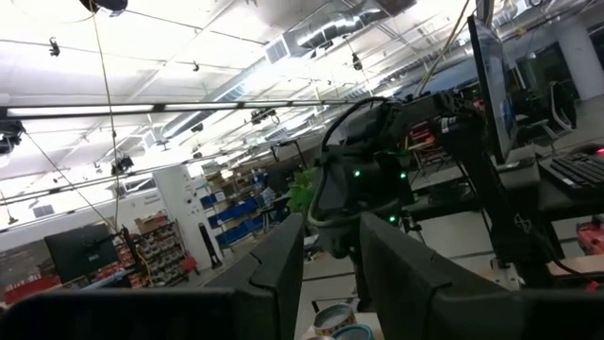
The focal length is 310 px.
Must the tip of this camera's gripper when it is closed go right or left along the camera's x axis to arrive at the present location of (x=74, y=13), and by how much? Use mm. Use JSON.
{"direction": "left", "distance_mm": 1921}

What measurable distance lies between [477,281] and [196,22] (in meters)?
3.72

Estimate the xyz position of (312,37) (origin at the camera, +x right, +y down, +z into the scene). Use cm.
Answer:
(9.6, -158.9, 357.8)

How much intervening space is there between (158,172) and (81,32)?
9.341 ft

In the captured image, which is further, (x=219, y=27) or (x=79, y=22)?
(x=219, y=27)

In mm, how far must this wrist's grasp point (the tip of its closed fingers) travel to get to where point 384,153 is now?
280

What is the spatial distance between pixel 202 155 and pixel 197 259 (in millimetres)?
1791

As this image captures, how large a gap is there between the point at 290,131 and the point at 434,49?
2778 mm

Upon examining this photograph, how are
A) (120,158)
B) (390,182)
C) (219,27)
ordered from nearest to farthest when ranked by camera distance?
1. (390,182)
2. (219,27)
3. (120,158)

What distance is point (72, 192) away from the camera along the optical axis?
14.793ft

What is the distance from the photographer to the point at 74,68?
119.65 inches

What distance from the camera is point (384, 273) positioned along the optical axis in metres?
0.08

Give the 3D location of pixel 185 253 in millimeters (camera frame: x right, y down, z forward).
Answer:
(-2035, 1377, 5199)

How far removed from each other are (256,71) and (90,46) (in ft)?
6.23

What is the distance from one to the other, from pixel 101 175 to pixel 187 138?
1.42m

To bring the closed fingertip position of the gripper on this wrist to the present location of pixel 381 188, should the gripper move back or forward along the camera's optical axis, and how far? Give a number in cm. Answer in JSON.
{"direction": "forward", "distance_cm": 26.5}

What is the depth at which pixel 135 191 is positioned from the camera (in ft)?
16.44

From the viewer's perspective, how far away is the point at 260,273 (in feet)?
0.21

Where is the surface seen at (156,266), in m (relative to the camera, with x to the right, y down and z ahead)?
(-2.397, 1.516, 4.905)

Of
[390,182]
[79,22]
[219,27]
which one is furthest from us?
[219,27]

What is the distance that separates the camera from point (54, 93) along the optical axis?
3250 mm

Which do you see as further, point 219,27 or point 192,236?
point 192,236

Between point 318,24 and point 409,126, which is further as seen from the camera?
point 318,24

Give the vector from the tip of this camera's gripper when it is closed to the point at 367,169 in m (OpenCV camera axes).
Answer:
(0.062, -0.023, 0.241)

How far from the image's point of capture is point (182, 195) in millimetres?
5267

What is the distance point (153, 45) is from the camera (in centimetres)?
325.2

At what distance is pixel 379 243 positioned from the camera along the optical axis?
0.273 ft
